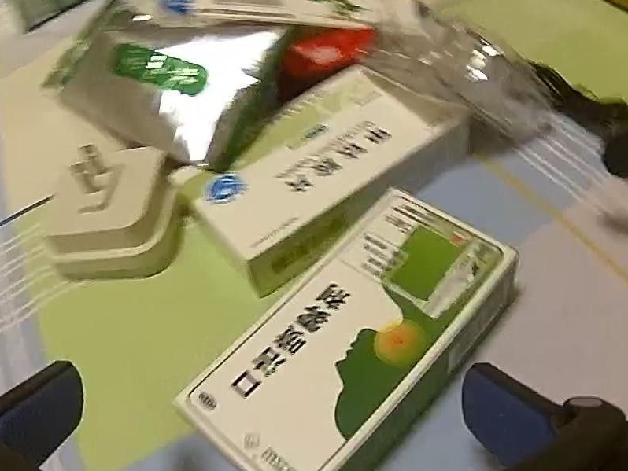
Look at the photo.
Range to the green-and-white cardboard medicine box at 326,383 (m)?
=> 0.175 metres.
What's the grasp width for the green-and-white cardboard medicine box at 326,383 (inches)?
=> 2.4 inches.
